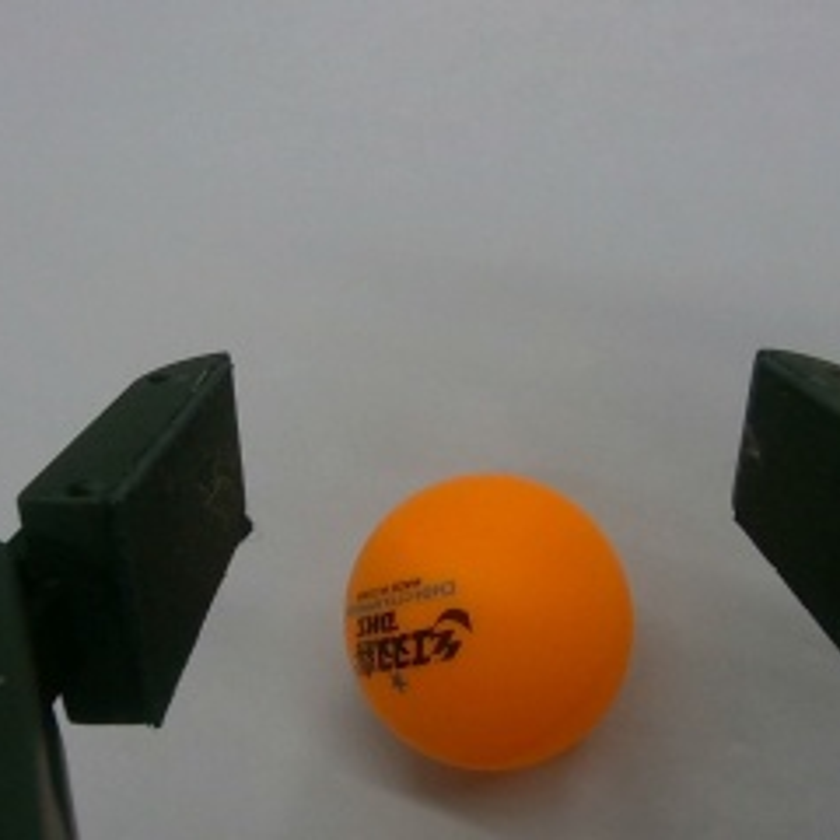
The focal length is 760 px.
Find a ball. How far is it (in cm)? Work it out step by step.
Pixel: (484, 593)
Edges: (488, 477), (488, 768)
Size in pixels = 768 − 477 = 291 px
Actual size ≈ 3.7 cm
Distance = focal length × actual size / size in pixels = 760 × 3.7 / 291 = 9.7 cm
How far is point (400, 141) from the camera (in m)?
0.206
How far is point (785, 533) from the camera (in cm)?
9.3
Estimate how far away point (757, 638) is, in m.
0.117
